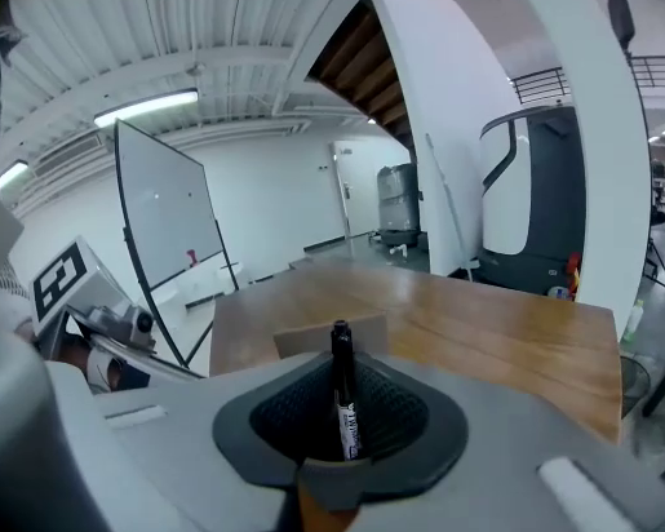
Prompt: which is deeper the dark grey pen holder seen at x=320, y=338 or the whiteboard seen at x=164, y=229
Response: whiteboard

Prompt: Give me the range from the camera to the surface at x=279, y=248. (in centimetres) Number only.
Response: 344.8

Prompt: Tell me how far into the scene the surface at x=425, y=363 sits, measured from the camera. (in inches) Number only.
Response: 10.4

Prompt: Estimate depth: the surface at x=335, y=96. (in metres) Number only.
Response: 2.373

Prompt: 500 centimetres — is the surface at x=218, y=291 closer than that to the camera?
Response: yes

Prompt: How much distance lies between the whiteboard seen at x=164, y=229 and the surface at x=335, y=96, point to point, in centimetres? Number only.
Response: 293.8

